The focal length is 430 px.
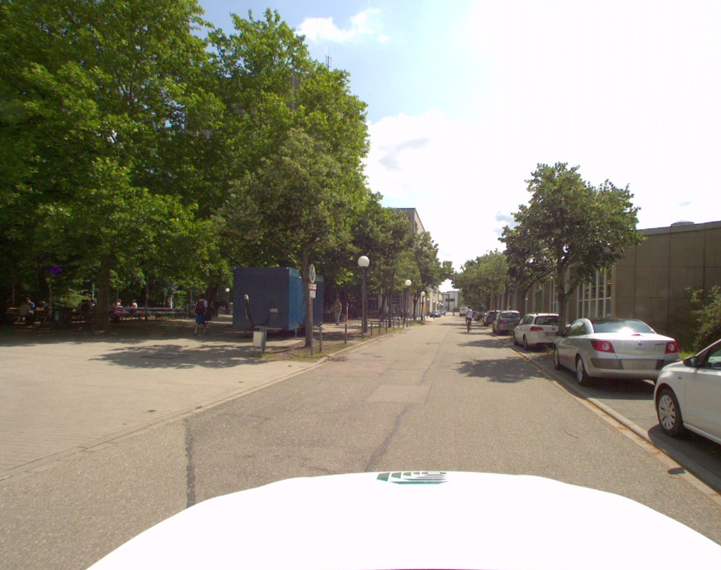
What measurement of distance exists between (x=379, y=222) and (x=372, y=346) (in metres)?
7.87

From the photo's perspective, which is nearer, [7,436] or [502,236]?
[7,436]

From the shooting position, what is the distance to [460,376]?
10016 millimetres

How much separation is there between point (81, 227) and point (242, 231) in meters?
6.41

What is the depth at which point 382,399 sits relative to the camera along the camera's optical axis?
747cm

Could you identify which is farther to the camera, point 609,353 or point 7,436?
point 609,353

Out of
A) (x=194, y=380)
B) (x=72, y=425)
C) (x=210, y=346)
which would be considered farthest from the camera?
(x=210, y=346)

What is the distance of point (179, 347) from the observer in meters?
15.2

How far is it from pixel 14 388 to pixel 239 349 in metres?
7.18

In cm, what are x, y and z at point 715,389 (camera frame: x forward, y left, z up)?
(385, -354, -103)

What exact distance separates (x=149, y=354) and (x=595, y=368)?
39.8 feet

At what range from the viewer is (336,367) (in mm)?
12070

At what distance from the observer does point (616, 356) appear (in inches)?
292

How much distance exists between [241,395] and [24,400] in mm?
3221

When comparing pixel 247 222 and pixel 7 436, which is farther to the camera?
pixel 247 222

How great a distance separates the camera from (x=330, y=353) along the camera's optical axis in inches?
573

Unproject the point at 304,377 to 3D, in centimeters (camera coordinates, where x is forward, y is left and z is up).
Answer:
(1010, 125, -215)

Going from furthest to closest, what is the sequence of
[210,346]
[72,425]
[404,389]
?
[210,346] → [404,389] → [72,425]

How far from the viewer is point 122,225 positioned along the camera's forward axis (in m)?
16.2

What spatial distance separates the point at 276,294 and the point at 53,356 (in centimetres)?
778

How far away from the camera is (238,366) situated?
11666 mm

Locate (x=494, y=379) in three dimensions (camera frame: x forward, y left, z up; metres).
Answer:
(9.53, -3.12, -2.16)

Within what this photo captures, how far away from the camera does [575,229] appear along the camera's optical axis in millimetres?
13050
